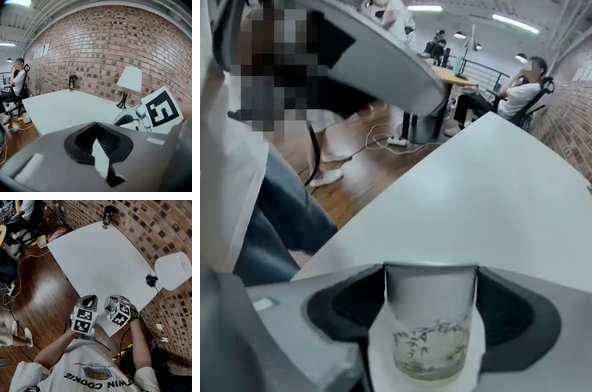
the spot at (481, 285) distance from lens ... 67 mm
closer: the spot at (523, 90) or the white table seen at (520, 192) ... the white table seen at (520, 192)
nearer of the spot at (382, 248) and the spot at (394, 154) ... the spot at (382, 248)
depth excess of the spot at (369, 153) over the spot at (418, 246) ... 1405 mm
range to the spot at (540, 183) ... 220 mm
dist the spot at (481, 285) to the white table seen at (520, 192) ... 247 mm
